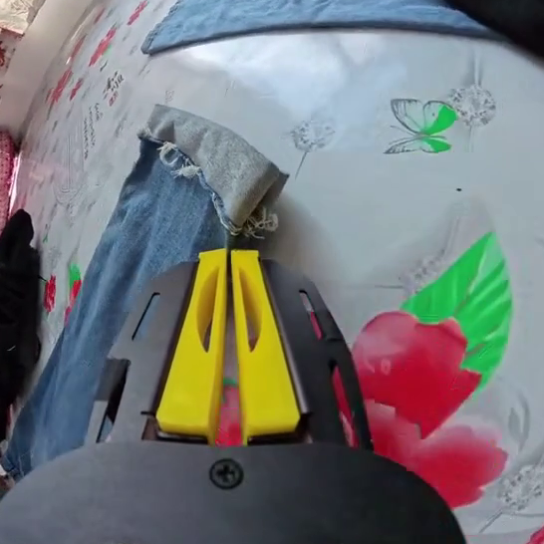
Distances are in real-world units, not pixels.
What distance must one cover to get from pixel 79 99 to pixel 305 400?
87.6 centimetres

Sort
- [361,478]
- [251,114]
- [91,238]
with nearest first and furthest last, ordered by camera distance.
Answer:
[361,478]
[251,114]
[91,238]

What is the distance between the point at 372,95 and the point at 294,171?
0.084 metres

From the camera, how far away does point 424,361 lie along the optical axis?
0.146 m

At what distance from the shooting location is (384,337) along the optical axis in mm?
161

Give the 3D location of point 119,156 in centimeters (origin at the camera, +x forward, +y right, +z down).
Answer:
(35.5, -22.5, -17.5)

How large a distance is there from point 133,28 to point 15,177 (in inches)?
41.94

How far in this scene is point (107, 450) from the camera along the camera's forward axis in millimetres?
44

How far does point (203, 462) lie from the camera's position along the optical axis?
4.7 centimetres

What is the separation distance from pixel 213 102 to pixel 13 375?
2.203 ft

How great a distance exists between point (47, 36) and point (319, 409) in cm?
166.2

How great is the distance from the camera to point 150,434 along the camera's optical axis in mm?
56

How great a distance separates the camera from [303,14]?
0.209 m

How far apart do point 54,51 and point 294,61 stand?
1.496 m

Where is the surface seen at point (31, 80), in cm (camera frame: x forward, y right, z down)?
(84.5, -116.6, -98.6)

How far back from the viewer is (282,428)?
0.062 m

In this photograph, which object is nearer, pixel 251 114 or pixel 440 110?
pixel 440 110

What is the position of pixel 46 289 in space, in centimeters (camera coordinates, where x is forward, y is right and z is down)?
(45.6, -46.5, 4.2)

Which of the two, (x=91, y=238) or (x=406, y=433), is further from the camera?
(x=91, y=238)

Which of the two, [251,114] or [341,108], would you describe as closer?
[341,108]

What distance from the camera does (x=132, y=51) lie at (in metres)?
0.417

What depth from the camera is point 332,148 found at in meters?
0.191

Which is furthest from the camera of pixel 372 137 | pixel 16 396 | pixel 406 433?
pixel 16 396
